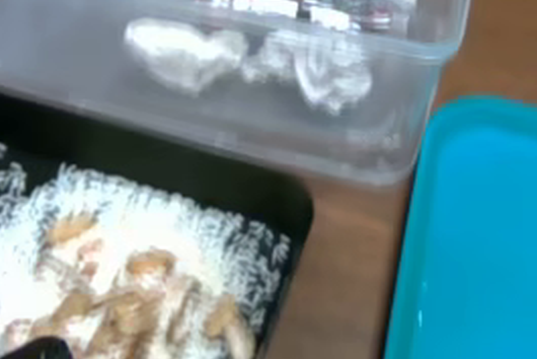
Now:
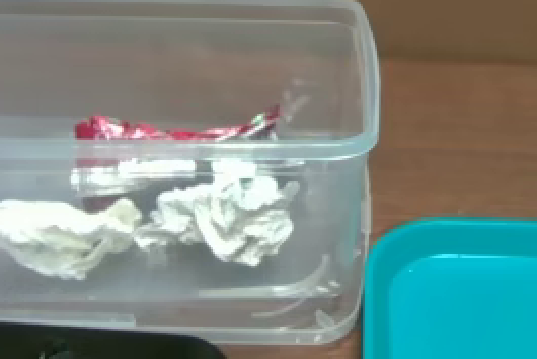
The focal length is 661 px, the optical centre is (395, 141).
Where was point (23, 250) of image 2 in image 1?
[156, 61]
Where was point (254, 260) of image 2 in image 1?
[336, 106]
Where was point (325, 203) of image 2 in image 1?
[406, 85]
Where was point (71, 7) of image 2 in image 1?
out of view
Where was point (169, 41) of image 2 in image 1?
out of view
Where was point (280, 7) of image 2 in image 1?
out of view
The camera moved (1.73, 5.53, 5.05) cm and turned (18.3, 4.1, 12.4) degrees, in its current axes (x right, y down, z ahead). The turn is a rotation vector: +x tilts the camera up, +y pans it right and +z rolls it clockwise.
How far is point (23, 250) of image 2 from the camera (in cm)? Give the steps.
Match in image 1: (156, 61)
Lens distortion: small
Corrected for the turn = (156, 61) rotated by (-18.3, -4.1, -12.4) degrees = (105, 336)
Shift in y = 336 - 250 = 86 px
Pixels from centre = 336 - 141 = 195 px
Depth = (focal length * move down - pixels from centre * move ahead) / shift = (661 * 5.53 - 195 * 5.05) / 86 = (3655.33 - 984.75) / 86 = 2670.58 / 86 = 31.1 cm
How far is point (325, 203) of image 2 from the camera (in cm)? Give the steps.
Match in image 1: (406, 85)
Lens distortion: small
Corrected for the turn = (406, 85) rotated by (-18.3, -4.1, -12.4) degrees = (369, 302)
Shift in y = 302 - 203 = 99 px
Pixels from centre = 302 - 141 = 161 px
Depth = (focal length * move down - pixels from centre * move ahead) / shift = (661 * 5.53 - 161 * 5.05) / 99 = (3655.33 - 813.05) / 99 = 2842.28 / 99 = 28.7 cm
